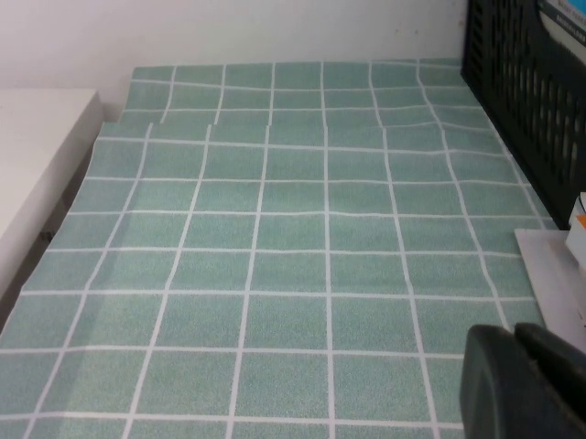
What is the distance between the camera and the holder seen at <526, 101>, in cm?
41.7 centimeters from the camera.
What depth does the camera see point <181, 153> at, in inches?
About 18.2 inches.
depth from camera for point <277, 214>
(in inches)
15.6 inches or so.
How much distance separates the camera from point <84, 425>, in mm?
Roughly 275 millimeters.
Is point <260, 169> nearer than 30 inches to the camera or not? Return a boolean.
true
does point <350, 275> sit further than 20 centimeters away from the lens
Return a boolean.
true
